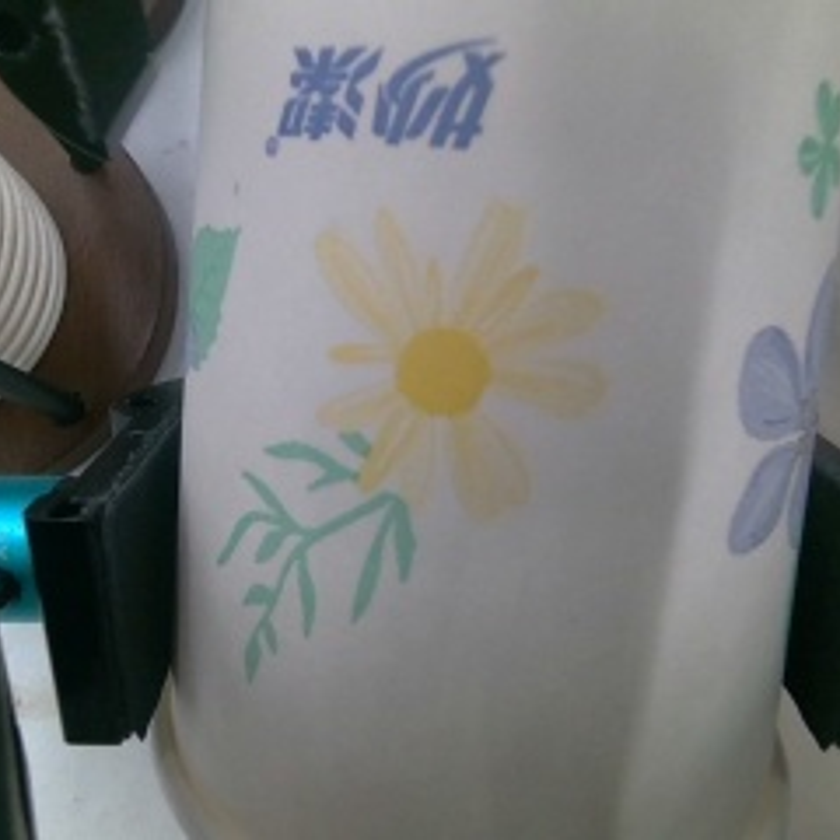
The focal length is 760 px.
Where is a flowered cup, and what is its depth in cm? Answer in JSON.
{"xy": [523, 183], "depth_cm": 4.4}
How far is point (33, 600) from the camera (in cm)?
6.8
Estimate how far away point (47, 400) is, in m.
0.160
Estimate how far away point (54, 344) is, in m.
0.179
